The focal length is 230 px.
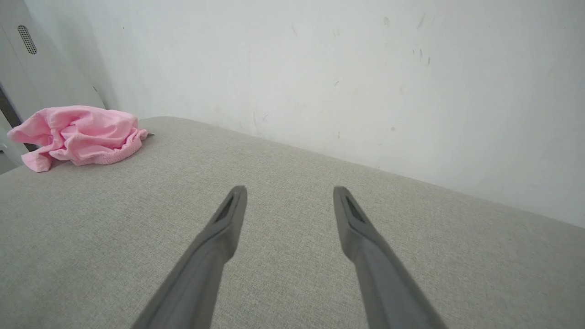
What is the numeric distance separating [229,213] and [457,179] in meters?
0.58

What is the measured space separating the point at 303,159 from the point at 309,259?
222 mm

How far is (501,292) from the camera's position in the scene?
0.23 meters

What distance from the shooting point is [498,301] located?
0.712 ft

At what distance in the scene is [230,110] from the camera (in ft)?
2.32

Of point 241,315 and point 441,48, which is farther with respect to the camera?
point 441,48

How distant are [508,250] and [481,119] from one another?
269 millimetres

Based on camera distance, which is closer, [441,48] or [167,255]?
[167,255]

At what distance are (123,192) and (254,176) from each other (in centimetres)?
19.2

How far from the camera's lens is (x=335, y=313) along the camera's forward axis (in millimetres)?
203

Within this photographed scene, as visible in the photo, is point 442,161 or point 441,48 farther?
point 442,161

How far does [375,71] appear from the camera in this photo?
18.69 inches

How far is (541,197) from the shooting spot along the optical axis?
0.44 m

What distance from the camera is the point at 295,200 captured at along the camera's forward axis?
32.4 cm

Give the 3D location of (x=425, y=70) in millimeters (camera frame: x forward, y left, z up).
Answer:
(433, -264, 182)

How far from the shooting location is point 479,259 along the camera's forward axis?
0.26 m

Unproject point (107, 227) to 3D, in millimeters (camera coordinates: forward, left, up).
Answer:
(272, 226, -80)
